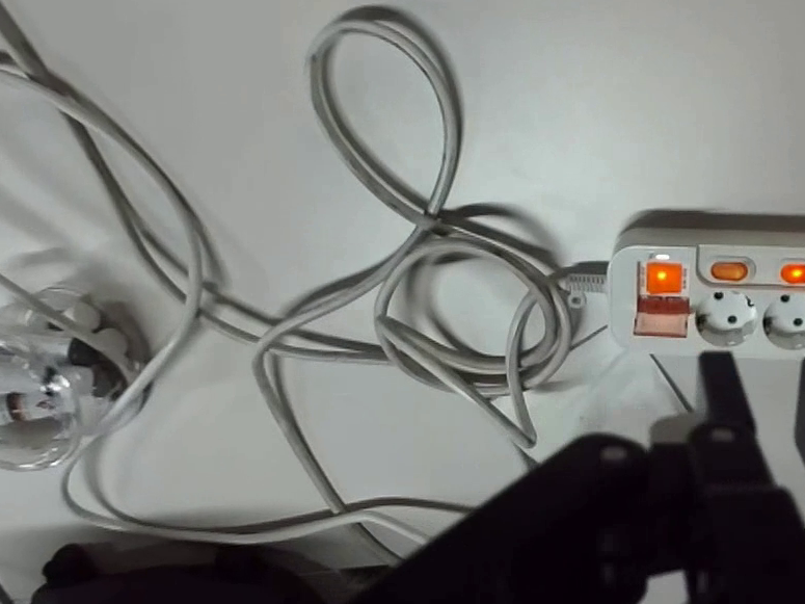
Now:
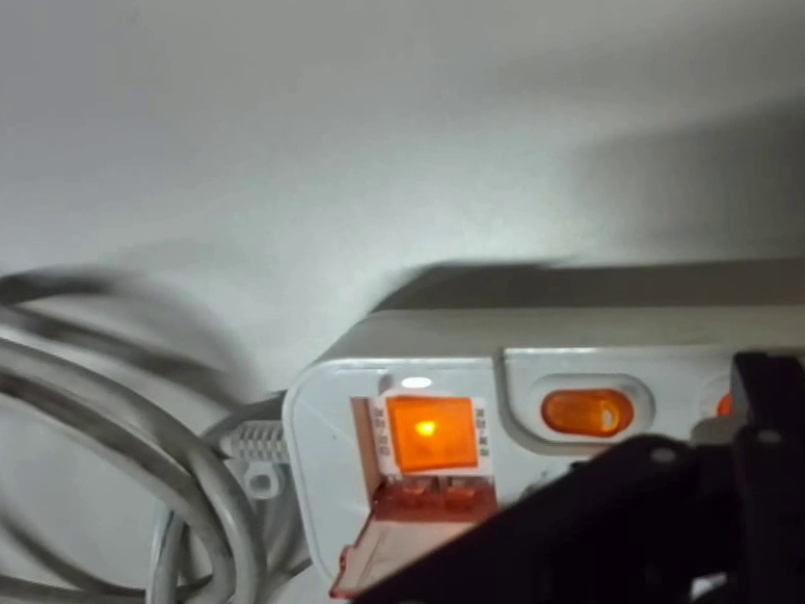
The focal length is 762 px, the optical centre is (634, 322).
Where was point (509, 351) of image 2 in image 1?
[700, 246]
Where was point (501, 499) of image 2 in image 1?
[691, 305]
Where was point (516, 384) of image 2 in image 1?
[701, 259]
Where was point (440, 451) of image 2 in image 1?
[665, 285]
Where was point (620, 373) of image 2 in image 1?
[744, 256]
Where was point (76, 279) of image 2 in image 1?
[493, 208]
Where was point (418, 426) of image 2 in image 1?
[658, 275]
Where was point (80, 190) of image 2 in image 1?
[506, 170]
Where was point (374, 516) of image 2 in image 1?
[638, 311]
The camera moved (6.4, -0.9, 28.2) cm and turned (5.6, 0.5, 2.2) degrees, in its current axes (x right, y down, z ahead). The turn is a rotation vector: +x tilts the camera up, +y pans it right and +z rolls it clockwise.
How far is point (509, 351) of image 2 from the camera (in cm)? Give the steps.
Match in image 1: (700, 246)
Lens distortion: small
Without the rotation = (700, 246) rotated by (-5.6, -0.5, -2.2) degrees = (691, 318)
Shift in x = 691 - 509 = 182 px
Pixels from centre = 691 - 634 = 57 px
Depth = (focal length * move right - pixels from centre * move ahead) / shift = (762 * 6.4 - 57 * 28.2) / 182 = (4876.8 - 1607.4) / 182 = 3269.4 / 182 = 18.0 cm
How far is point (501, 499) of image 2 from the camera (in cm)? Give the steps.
Match in image 1: (691, 305)
Lens distortion: small
Without the rotation = (691, 305) rotated by (-5.6, -0.5, -2.2) degrees = (685, 378)
Shift in x = 685 - 501 = 184 px
Pixels from centre = 685 - 634 = 51 px
Depth = (focal length * move right - pixels from centre * move ahead) / shift = (762 * 6.4 - 51 * 28.2) / 184 = (4876.8 - 1438.2) / 184 = 3438.6 / 184 = 18.7 cm
